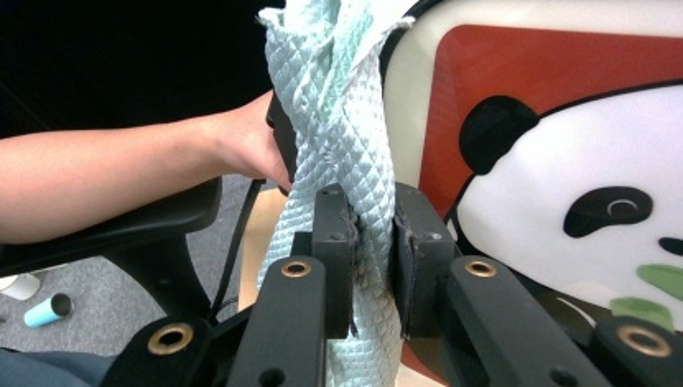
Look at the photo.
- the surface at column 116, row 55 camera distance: 1.019 meters
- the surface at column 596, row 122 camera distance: 0.084 meters
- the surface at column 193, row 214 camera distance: 0.305 meters
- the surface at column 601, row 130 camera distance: 0.085 meters
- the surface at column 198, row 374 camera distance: 0.053 meters
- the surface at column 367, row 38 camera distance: 0.081 meters
